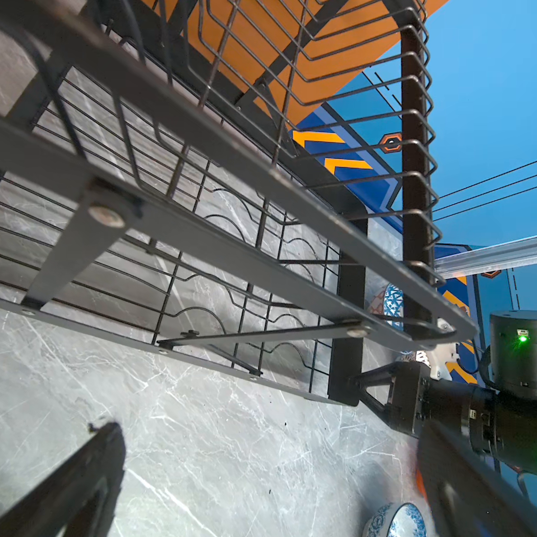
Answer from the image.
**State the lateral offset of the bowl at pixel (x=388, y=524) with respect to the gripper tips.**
Right 6.1 inches.

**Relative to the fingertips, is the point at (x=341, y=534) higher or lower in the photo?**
Lower.

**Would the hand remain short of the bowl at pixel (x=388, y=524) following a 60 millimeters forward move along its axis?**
Yes.

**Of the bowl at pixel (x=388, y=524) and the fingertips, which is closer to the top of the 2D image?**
The fingertips.

